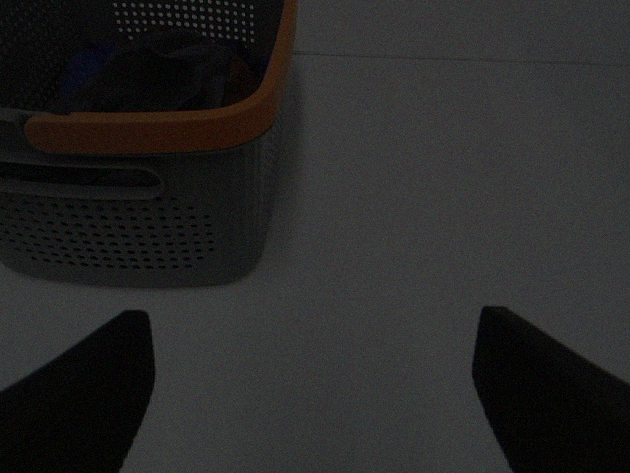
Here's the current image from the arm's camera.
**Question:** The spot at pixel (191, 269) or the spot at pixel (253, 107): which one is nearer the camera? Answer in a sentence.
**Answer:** For the spot at pixel (191, 269) versus the spot at pixel (253, 107), closer to the camera is the spot at pixel (253, 107).

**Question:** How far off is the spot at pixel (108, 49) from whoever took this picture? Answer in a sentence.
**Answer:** In camera coordinates, the spot at pixel (108, 49) has a depth of 0.537 m.

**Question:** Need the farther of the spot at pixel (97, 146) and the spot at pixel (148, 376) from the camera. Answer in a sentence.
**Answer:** Of the spot at pixel (97, 146) and the spot at pixel (148, 376), the more distant from the viewpoint is the spot at pixel (97, 146).

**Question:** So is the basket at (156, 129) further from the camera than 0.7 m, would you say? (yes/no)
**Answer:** no

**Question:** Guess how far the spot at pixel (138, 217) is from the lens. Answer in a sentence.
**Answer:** The distance between the lens and the spot at pixel (138, 217) is 0.348 m.

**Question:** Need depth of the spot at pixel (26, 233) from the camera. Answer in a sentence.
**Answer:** The distance between the lens and the spot at pixel (26, 233) is 0.367 m.

